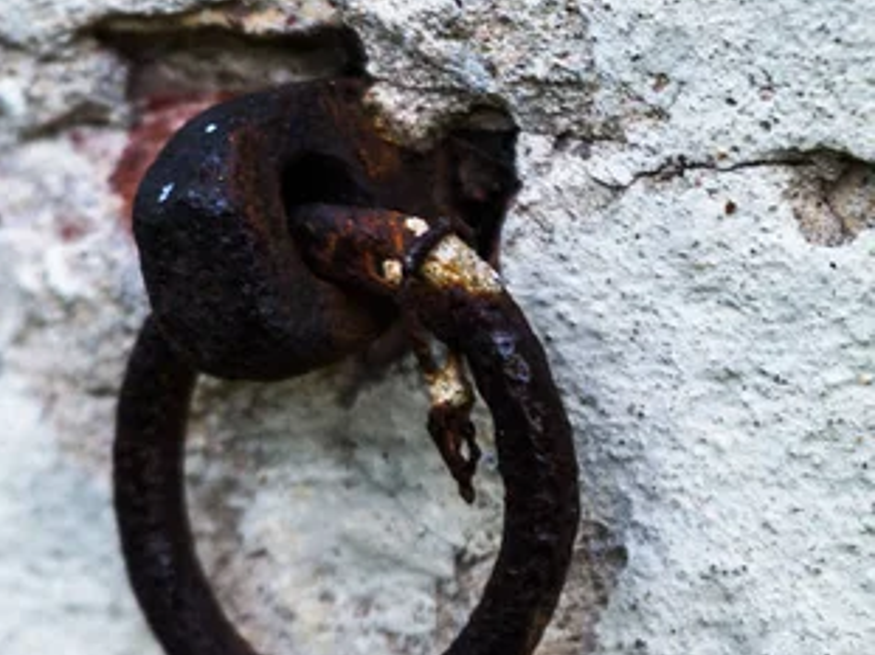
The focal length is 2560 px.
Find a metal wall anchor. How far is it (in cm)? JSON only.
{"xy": [313, 296], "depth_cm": 53.4}
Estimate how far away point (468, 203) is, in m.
0.568
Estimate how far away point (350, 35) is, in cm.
56.6
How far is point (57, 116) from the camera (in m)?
0.612
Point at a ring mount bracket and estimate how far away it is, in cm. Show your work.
Pixel: (251, 234)
Edge pixels: (150, 290), (502, 133)
Size in the image = √((502 - 150)² + (290 - 133)²) = 385 px
Physical size ≈ 8.0 cm
Distance from the camera = focal length × physical size / size in the image = 2560 × 8.0 / 385 = 53.2 cm
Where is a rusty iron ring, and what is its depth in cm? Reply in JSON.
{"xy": [521, 476], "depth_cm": 52.2}
